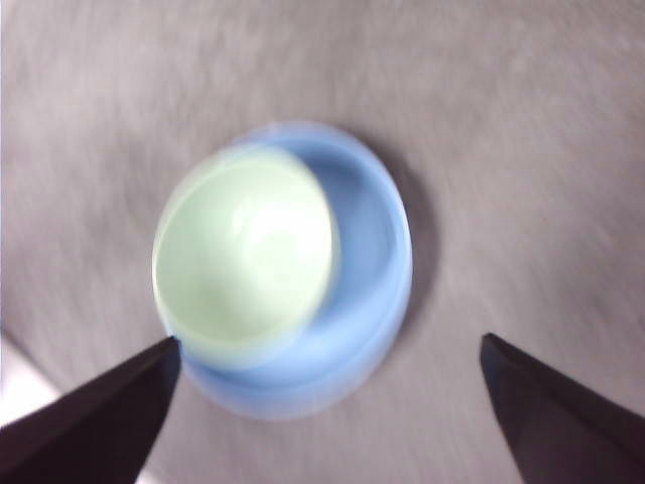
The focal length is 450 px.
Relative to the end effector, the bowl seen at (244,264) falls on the left.
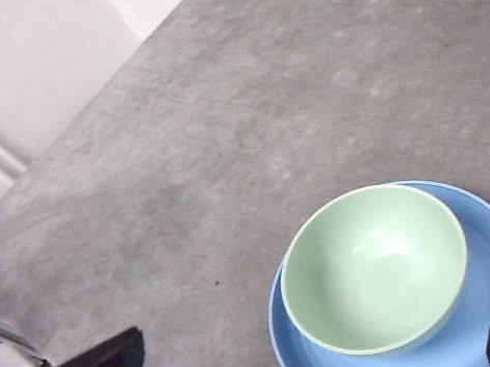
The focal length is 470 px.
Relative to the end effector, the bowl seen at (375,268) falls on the right.
